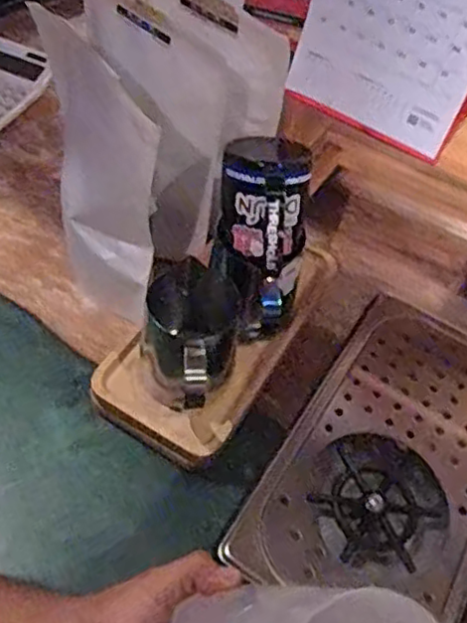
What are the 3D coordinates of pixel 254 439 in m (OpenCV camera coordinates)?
(0.020, 0.117, 0.611)

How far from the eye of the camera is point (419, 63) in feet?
1.640

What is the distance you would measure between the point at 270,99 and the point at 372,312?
0.237m

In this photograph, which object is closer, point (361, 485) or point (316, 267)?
point (361, 485)

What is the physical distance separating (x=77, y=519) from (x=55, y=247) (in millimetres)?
303

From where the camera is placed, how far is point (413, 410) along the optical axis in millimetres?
602

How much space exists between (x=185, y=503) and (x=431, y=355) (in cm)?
27.0

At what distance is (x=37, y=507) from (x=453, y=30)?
512 millimetres

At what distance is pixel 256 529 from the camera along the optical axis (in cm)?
53.0

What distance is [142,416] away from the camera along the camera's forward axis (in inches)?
22.99

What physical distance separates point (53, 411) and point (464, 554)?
374mm

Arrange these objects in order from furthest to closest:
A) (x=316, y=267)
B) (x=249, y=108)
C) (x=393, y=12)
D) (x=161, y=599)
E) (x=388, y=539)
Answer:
1. (x=316, y=267)
2. (x=249, y=108)
3. (x=388, y=539)
4. (x=393, y=12)
5. (x=161, y=599)

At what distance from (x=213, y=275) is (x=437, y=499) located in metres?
0.266

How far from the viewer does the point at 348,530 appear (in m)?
0.543

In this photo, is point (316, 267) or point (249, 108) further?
point (316, 267)

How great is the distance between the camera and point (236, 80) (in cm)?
55.6

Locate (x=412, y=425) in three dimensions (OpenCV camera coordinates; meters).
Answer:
(0.160, 0.101, 0.595)

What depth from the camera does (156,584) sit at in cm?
43.8

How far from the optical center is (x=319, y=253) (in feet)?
2.358

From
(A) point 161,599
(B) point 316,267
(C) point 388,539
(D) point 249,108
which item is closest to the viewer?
(A) point 161,599

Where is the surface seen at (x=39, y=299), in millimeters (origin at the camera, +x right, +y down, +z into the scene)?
(-203, -13, 683)

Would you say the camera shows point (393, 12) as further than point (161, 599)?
Yes

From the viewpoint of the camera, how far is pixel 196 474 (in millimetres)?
579
